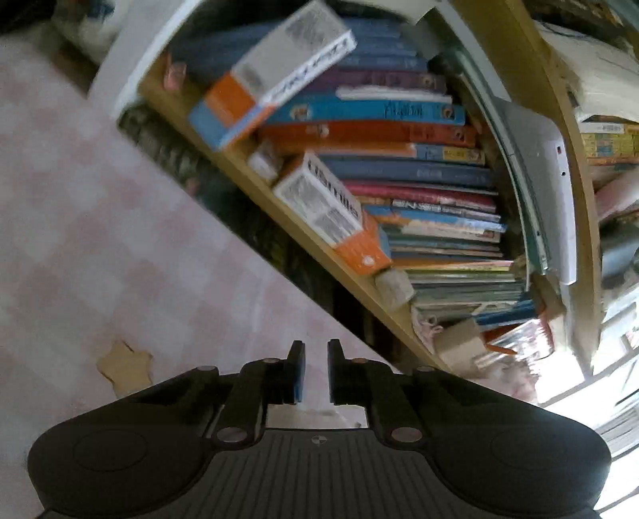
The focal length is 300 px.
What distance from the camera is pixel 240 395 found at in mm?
76

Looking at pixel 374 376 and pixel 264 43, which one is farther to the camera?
pixel 264 43

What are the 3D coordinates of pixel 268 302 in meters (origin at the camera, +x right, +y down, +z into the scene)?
(-0.045, 0.023, 0.255)

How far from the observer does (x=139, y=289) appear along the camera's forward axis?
6.42 inches

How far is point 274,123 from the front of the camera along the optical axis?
10.79 inches

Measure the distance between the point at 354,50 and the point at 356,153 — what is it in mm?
111

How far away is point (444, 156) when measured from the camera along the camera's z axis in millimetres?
290

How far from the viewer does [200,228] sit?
9.06 inches

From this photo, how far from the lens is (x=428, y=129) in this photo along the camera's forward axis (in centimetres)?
27.2

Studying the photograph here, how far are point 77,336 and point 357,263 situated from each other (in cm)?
27.1

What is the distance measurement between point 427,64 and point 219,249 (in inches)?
10.67

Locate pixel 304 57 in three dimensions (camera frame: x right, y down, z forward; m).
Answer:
(-0.012, -0.156, 0.172)

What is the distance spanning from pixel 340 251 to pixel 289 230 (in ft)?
0.20

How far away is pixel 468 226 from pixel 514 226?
0.206 feet

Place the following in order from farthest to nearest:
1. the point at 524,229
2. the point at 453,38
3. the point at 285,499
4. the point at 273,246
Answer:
the point at 273,246 > the point at 524,229 > the point at 453,38 > the point at 285,499

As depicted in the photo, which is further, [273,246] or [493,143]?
[273,246]

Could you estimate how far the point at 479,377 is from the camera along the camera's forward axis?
1.480ft

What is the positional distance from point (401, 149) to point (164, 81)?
0.794 feet

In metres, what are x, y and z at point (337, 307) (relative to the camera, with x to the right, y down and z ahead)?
(0.027, 0.050, 0.474)

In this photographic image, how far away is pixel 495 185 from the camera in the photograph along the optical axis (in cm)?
30.1

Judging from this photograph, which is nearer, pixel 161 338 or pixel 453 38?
pixel 161 338

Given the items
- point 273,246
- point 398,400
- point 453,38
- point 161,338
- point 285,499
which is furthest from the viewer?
point 273,246

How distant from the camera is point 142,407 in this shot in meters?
0.06
